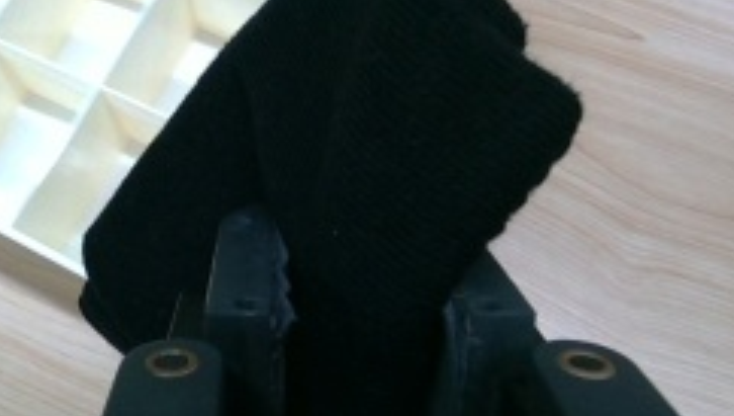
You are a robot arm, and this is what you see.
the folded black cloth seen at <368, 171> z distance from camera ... 8.3 cm
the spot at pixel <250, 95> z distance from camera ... 9.6 cm
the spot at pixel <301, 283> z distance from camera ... 8.8 cm
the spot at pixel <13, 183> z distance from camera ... 27.6 cm
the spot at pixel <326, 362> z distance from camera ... 8.7 cm
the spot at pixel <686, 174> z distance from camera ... 29.6 cm
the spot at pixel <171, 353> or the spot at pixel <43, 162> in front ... The spot at pixel <171, 353>
